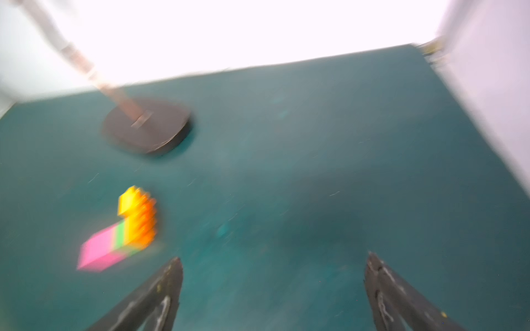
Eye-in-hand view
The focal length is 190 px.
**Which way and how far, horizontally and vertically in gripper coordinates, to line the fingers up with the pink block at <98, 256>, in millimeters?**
239 mm left, then 139 mm down

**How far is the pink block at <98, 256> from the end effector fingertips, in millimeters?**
300 mm

